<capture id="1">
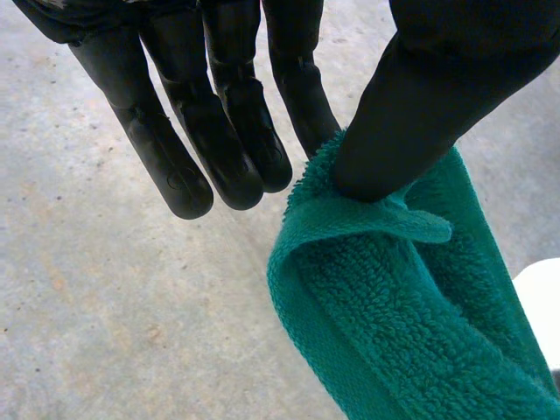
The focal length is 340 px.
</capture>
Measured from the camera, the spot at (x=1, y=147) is 68.9 cm away.
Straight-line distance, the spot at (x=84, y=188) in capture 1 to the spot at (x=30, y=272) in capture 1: 18.9 cm.
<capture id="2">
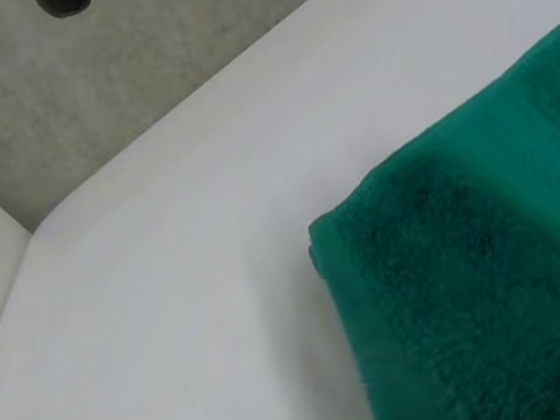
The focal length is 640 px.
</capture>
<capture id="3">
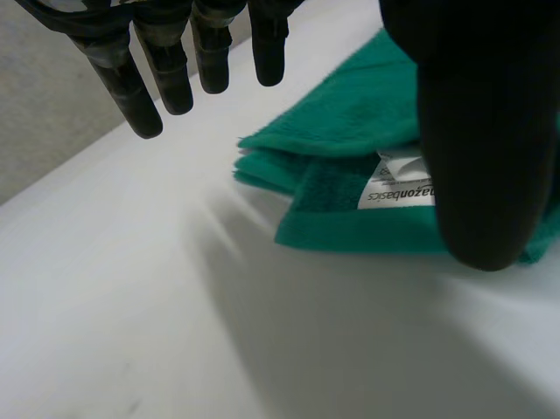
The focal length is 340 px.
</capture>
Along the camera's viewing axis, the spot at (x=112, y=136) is 59.1 cm out.
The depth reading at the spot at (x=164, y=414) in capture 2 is 28.3 cm.
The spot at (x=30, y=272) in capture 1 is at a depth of 65.0 cm.
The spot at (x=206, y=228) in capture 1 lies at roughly 75.3 cm from the camera.
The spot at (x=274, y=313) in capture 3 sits 16.2 cm from the camera.
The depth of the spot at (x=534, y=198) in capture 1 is 100.8 cm.
